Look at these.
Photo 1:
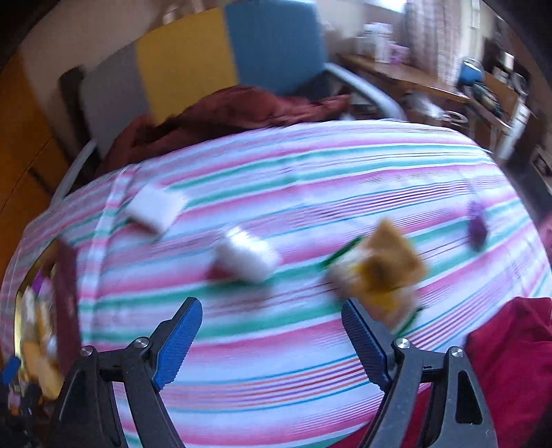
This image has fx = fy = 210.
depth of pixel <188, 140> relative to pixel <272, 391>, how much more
Estimated 27.4 cm.
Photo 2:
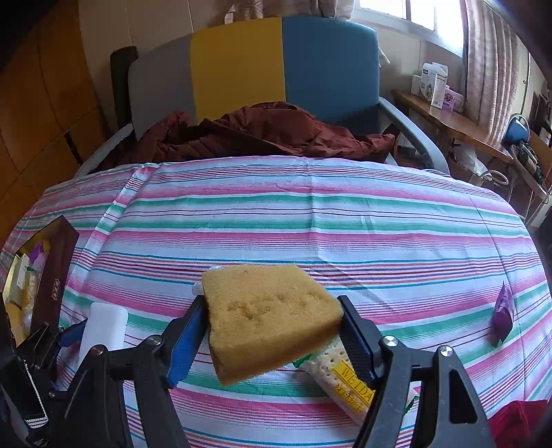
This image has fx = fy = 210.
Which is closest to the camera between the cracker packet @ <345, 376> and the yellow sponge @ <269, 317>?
The yellow sponge is nearer the lens.
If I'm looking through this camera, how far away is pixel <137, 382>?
About 4.6 cm from the camera.
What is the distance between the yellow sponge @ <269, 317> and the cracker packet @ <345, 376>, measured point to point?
About 10.1 cm, straight-line.
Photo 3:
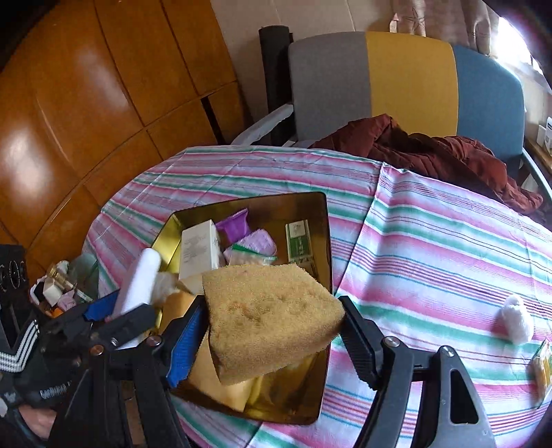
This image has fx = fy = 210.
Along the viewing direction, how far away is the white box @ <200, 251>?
I'd estimate 27.0 cm.
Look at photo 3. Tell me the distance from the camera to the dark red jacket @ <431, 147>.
About 37.4 cm.
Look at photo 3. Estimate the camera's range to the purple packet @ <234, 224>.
The purple packet @ <234, 224> sits about 31.4 cm away.
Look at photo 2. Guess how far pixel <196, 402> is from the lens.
It's roughly 13.5 cm from the lens.
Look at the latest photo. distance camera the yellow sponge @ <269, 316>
I'd estimate 9.0 cm.
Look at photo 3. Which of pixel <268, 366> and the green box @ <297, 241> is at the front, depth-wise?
Pixel <268, 366> is the nearer one.
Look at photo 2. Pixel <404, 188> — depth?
Its depth is about 28.8 cm.
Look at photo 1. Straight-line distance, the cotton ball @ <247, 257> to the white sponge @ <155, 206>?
Close to 17.1 cm.
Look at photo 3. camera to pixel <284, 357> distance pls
Somewhere near 8.6 cm.
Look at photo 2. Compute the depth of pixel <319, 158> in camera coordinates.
Pixel <319, 158> sits about 34.5 cm away.
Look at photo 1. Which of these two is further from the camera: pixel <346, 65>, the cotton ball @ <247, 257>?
Farther: pixel <346, 65>
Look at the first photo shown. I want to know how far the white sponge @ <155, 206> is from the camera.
It's 26.7 cm away.
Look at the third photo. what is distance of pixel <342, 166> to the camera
It's 40.2 cm away.
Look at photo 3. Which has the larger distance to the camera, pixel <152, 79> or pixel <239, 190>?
That's pixel <152, 79>.
